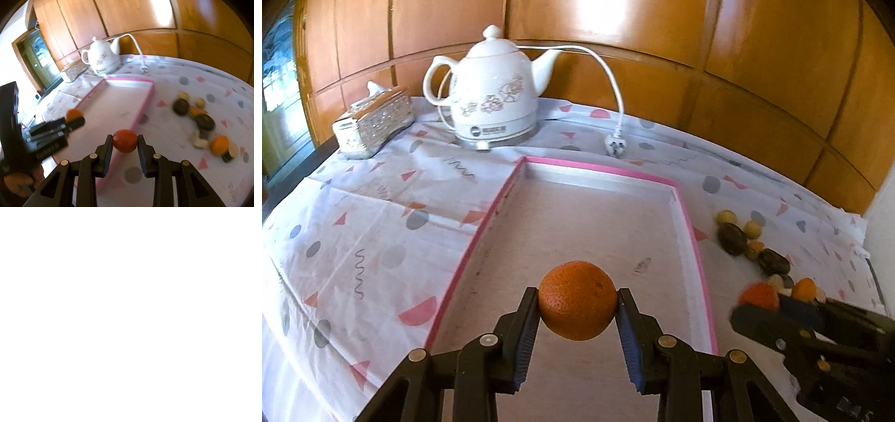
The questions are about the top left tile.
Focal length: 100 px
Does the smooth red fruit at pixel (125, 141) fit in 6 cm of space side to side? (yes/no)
yes
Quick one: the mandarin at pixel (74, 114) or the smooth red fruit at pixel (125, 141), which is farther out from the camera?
the mandarin
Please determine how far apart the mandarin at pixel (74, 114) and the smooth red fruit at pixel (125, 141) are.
approx. 11.4 cm
